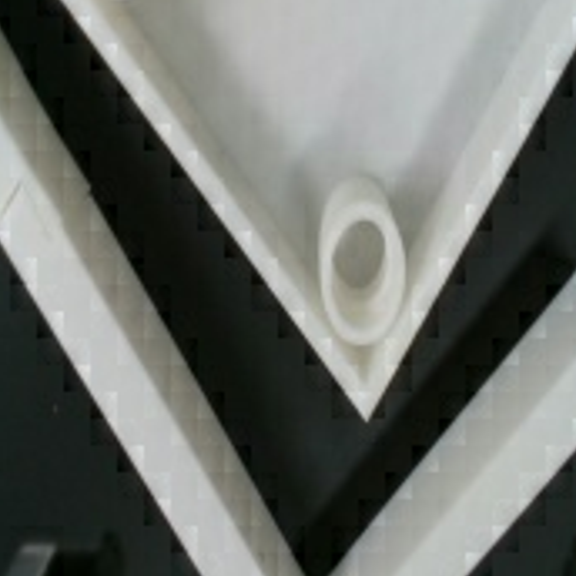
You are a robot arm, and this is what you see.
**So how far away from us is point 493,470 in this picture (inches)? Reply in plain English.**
The distance from the camera to point 493,470 comes out to 8.6 inches.

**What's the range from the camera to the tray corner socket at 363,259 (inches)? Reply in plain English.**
From where the picture was taken, the tray corner socket at 363,259 is about 9.0 inches away.

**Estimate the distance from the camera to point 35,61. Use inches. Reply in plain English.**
Relative to the camera, point 35,61 sits at a depth of 8.5 inches.

